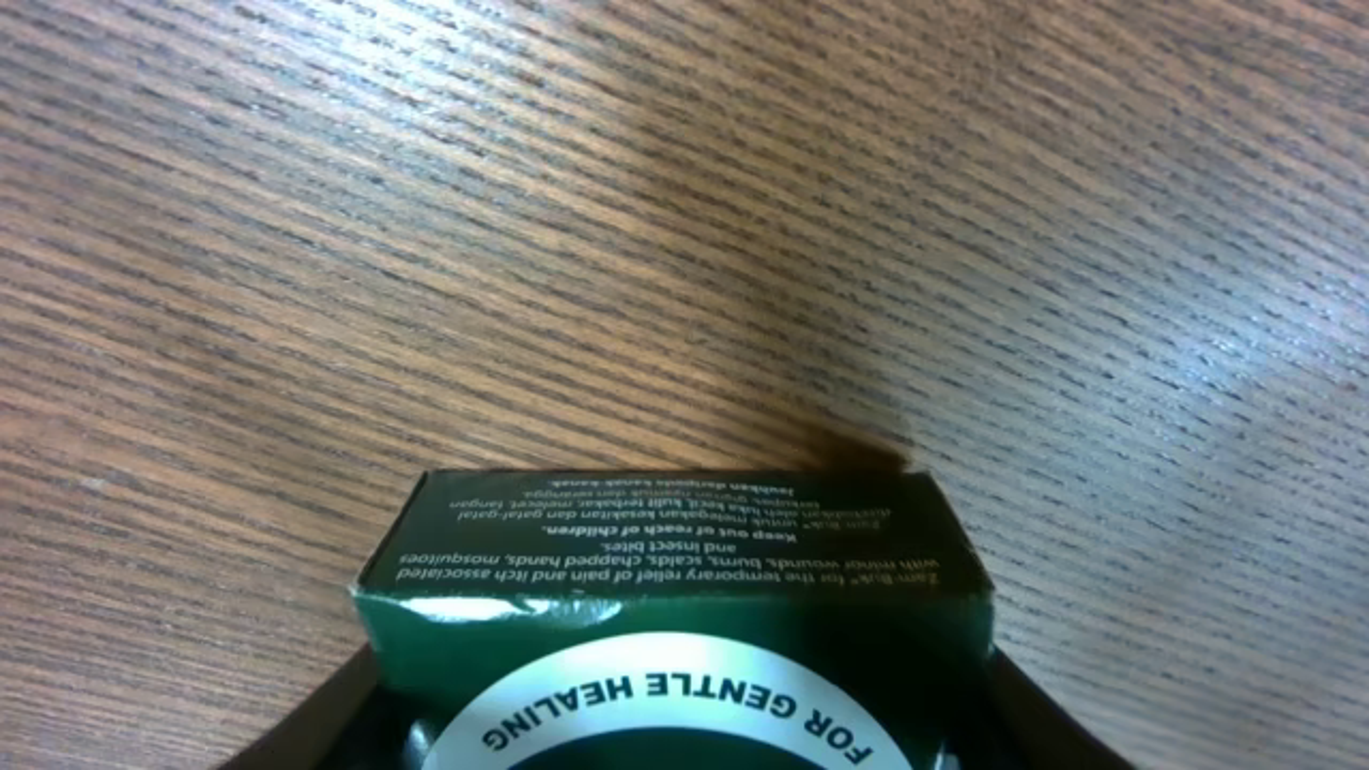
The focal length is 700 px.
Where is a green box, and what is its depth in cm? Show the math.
Pixel: (691, 619)
Edges: (364, 620), (991, 620)
Apparent size = 991 - 364 = 627 px
Real size ≈ 6.0 cm
Depth = focal length · real size / apparent size = 700 · 6.0 / 627 = 6.7 cm
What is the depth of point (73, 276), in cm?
8.2
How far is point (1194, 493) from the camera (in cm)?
9.6
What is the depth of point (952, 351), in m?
0.087
